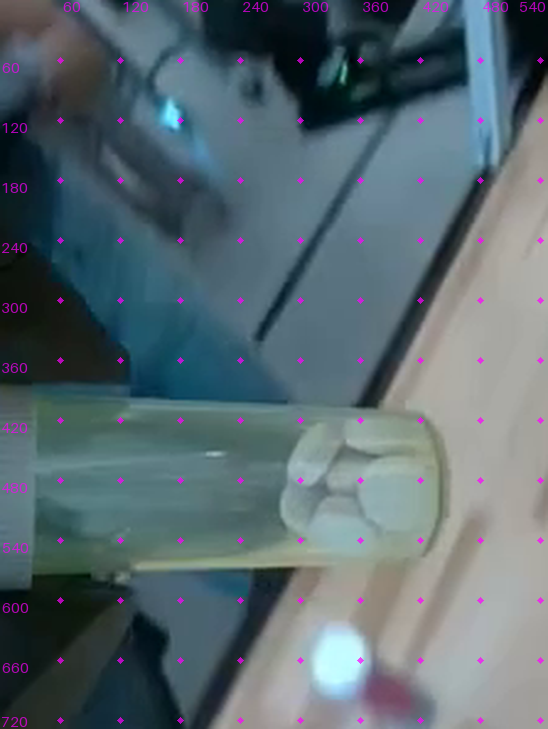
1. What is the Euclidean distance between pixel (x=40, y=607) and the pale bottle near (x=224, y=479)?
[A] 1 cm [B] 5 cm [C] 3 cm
[C] 3 cm
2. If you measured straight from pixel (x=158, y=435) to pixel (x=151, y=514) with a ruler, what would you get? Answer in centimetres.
1 cm.
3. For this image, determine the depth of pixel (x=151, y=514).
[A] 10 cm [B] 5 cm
[A] 10 cm
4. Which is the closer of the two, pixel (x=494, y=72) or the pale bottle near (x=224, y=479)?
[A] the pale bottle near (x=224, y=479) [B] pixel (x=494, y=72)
[A] the pale bottle near (x=224, y=479)
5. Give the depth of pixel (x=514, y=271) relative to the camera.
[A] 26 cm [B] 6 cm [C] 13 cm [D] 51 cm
[D] 51 cm
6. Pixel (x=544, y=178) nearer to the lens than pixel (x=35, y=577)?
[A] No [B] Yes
[A] No
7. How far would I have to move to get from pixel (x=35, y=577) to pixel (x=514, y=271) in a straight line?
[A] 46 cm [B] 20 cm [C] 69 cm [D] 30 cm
[A] 46 cm
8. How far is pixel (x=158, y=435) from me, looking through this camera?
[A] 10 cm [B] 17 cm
[A] 10 cm
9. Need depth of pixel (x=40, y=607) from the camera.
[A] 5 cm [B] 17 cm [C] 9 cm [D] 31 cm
[C] 9 cm
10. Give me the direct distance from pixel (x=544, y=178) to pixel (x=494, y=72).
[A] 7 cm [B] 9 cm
[B] 9 cm
